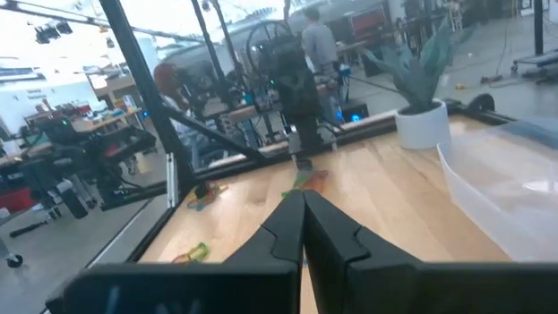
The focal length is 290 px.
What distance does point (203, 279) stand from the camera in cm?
3.4

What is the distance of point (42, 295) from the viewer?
2131 millimetres

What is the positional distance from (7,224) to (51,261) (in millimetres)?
1396

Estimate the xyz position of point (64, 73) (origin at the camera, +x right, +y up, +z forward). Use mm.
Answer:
(-2832, 1097, 3776)

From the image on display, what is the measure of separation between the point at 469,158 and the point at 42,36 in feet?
15.63

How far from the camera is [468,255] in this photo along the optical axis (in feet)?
1.02

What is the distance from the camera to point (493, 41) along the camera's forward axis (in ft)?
12.41

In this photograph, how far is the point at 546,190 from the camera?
0.37 metres

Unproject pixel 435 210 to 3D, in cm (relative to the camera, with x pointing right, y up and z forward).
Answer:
(21.5, -7.4, 40.0)

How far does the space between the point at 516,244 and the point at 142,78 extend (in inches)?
30.57

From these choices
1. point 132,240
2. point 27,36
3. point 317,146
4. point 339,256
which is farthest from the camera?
point 27,36

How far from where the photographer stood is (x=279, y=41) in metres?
0.59

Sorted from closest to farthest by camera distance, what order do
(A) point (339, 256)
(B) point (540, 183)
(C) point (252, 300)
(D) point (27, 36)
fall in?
(C) point (252, 300) < (A) point (339, 256) < (B) point (540, 183) < (D) point (27, 36)

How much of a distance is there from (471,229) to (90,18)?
4.80 metres

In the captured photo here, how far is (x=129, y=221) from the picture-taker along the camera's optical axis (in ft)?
9.81

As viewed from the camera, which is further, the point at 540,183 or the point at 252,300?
the point at 540,183

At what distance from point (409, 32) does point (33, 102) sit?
4772mm

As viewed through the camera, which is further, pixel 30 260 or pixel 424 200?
pixel 30 260

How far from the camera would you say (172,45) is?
3.34 m

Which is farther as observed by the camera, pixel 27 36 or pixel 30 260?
pixel 27 36

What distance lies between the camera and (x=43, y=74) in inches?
143.48

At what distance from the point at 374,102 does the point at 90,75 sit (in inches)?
147.57

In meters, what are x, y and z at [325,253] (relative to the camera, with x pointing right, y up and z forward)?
(0.013, -0.027, 0.080)
